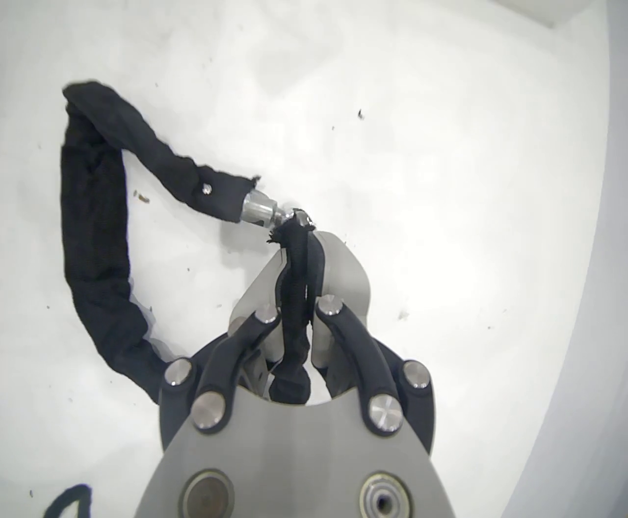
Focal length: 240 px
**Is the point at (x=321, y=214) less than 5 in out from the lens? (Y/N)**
N

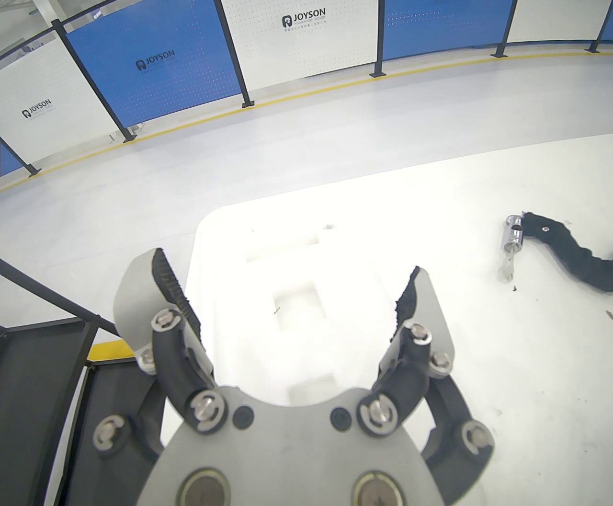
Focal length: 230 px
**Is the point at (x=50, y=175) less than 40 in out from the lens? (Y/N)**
N

